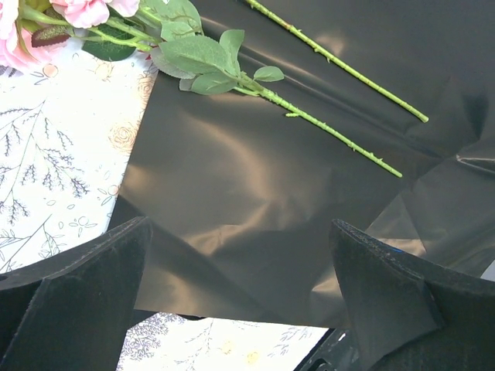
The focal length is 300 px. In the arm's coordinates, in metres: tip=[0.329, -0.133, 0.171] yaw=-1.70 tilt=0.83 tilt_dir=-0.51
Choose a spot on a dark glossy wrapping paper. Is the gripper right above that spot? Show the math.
Dark glossy wrapping paper: at (241, 185)
Where the gripper would land: (182, 189)
Gap right in the picture ≈ 0.059 m
Gap up in the picture ≈ 0.002 m
Picture right, in the arm's axes = (cos(yaw), sin(yaw)) = (cos(-1.70), sin(-1.70)) = (-0.129, -0.992)
Picture up, in the arm's axes = (-sin(yaw), cos(yaw)) = (0.992, -0.129)
Move = gap right × picture right + gap up × picture up = 0.059 × (-0.129, -0.992) + 0.002 × (0.992, -0.129) = (-0.006, -0.059) m
Target = tip + move = (0.329, -0.133) + (-0.006, -0.059) = (0.323, -0.192) m
Length of the move = √((-0.006)² + (-0.059)²) = 0.059 m
Lined up (within 0.02 m)? 0.059 ≥ 0.02, so no
